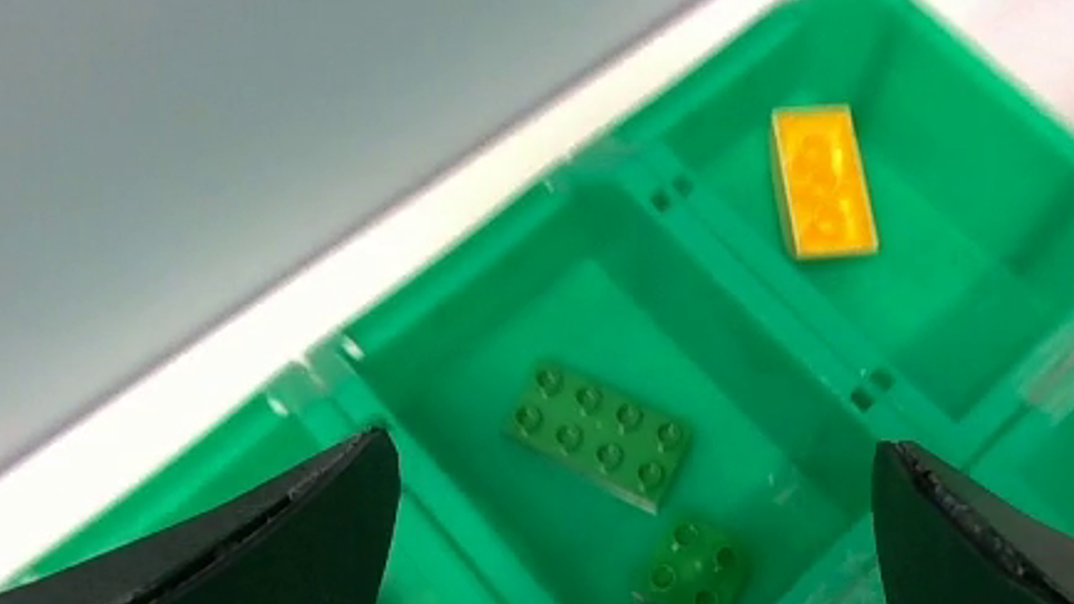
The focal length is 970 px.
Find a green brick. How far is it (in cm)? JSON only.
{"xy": [582, 422], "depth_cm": 35.1}
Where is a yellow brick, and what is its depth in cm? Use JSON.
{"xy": [825, 199], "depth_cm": 38.0}
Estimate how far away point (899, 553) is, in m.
0.14
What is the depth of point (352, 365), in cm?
31.9
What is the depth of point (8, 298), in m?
0.29
